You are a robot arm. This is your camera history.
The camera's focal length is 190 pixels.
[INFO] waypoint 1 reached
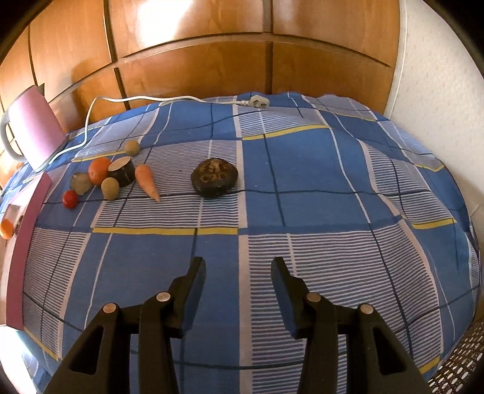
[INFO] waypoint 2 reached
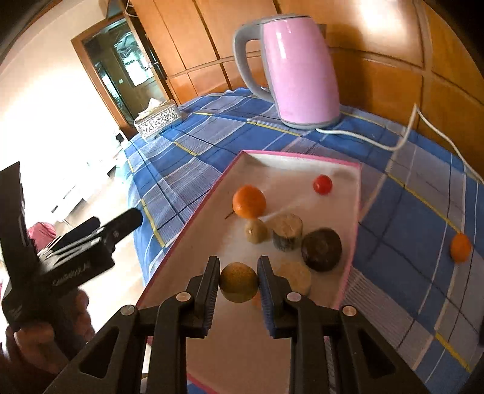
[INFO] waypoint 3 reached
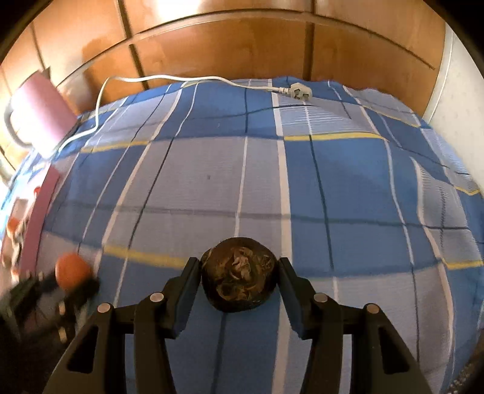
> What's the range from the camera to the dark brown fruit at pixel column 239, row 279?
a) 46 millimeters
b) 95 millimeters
b
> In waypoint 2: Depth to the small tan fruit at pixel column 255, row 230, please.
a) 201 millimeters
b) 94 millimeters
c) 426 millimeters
a
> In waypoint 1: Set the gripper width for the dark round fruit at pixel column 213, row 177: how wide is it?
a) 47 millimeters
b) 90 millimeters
a
